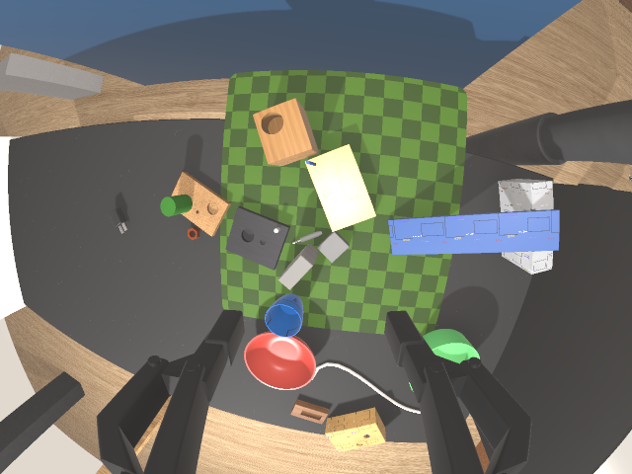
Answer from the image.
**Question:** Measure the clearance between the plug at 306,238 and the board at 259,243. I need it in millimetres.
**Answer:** 12

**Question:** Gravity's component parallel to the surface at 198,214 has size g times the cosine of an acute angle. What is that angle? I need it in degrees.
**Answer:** 88

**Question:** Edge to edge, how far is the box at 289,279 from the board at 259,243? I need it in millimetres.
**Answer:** 18

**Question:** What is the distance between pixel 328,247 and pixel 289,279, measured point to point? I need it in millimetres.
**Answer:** 79

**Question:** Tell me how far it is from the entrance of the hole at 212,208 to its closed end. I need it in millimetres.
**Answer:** 6

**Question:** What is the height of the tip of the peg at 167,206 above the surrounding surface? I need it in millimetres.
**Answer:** 50

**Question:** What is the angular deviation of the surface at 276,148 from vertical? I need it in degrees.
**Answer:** 90

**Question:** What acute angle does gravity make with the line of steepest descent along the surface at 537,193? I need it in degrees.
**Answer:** 90

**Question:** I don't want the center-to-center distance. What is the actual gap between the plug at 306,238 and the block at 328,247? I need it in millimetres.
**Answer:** 8

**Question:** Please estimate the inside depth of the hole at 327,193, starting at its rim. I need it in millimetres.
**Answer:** 6

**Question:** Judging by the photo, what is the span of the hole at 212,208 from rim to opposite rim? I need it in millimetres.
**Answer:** 22

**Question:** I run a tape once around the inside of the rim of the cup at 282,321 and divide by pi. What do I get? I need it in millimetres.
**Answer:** 54

